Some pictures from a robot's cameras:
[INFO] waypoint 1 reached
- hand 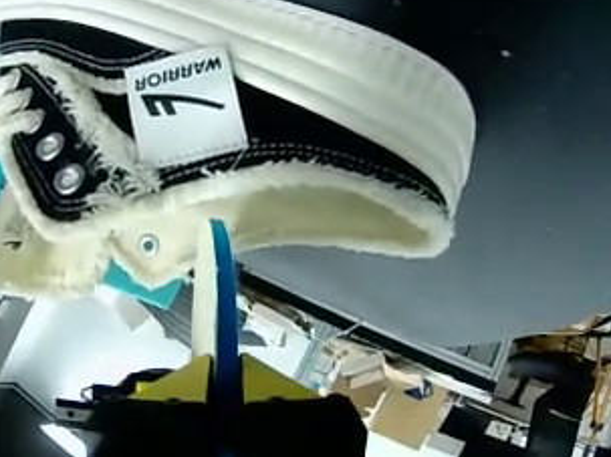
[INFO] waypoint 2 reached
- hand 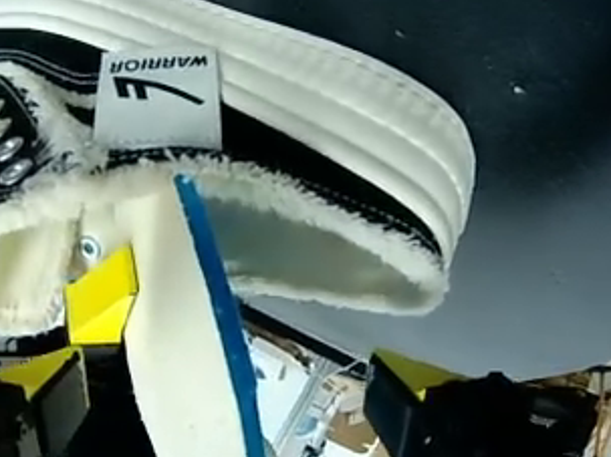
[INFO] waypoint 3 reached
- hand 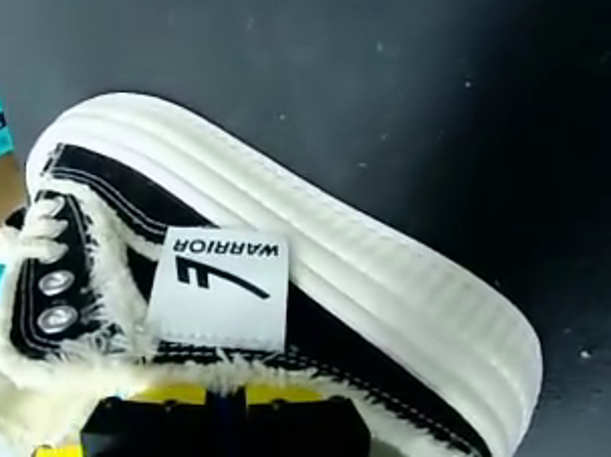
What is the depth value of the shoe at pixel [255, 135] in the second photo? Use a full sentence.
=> Along the camera's viewing axis, the shoe at pixel [255, 135] in the second photo is 10.8 cm out.
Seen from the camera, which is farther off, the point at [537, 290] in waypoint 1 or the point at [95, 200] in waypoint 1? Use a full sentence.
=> Of the point at [537, 290] in waypoint 1 and the point at [95, 200] in waypoint 1, the one with the larger depth is the point at [537, 290] in waypoint 1.
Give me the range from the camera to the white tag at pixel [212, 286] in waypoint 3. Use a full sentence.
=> The white tag at pixel [212, 286] in waypoint 3 appears at a camera distance of 10.7 cm.
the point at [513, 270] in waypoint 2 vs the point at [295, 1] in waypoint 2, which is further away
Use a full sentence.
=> Ranking the point at [513, 270] in waypoint 2 and the point at [295, 1] in waypoint 2 by depth, the farther comes out as the point at [513, 270] in waypoint 2.
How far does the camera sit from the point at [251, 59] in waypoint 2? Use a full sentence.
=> The range from the camera to the point at [251, 59] in waypoint 2 is 11.0 cm.
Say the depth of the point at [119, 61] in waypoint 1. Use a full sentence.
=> The camera's distance to the point at [119, 61] in waypoint 1 comes out to 12.3 cm.
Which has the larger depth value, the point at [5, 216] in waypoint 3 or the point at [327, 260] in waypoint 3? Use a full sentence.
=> Depth comparison of the point at [5, 216] in waypoint 3 and the point at [327, 260] in waypoint 3: the farther is the point at [5, 216] in waypoint 3.
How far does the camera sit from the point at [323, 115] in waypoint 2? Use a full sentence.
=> The point at [323, 115] in waypoint 2 is at a depth of 10.8 cm.
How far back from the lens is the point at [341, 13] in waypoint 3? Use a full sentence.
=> The point at [341, 13] in waypoint 3 appears at a camera distance of 9.7 cm.
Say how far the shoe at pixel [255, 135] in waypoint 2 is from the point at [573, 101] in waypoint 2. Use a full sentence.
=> Taking depth into account, the shoe at pixel [255, 135] in waypoint 2 and the point at [573, 101] in waypoint 2 are 8.8 cm apart.
